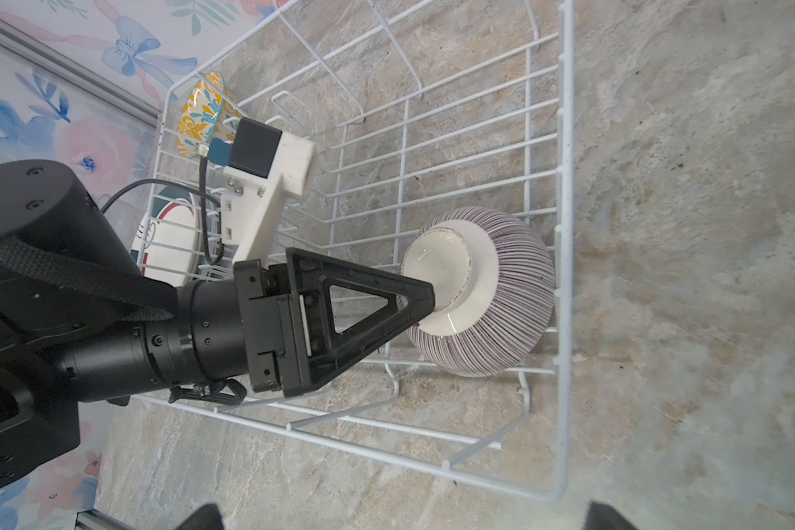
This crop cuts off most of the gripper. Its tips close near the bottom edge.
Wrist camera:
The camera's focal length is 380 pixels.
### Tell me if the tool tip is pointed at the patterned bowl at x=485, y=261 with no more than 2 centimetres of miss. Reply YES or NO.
NO.

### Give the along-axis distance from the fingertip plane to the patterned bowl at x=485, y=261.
Close to 14.9 centimetres.

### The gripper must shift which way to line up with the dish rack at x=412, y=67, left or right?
It's right for the dish rack.

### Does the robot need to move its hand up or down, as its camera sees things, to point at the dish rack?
The gripper should go up.

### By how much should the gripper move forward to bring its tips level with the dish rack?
Around 35.1 centimetres forward.

